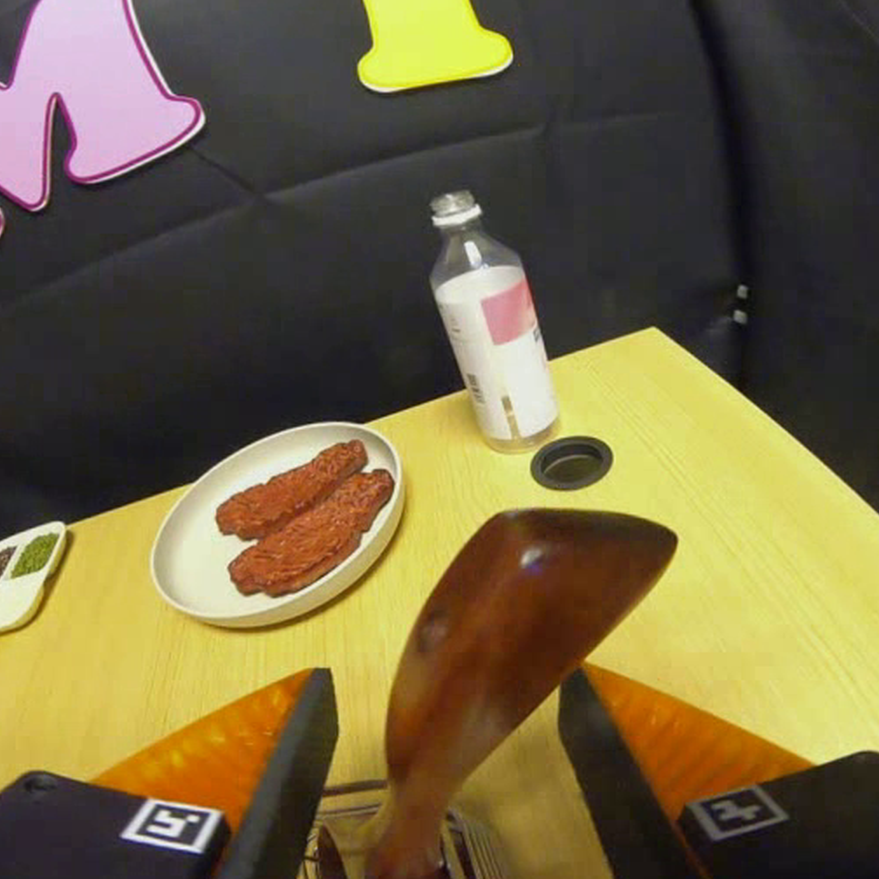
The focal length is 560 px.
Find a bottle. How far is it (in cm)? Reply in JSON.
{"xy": [483, 304], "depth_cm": 32.5}
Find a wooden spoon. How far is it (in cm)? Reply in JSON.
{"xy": [553, 569], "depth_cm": 6.9}
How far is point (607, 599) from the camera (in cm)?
7.2
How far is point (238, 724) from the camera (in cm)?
10.2
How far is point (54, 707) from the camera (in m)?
0.28
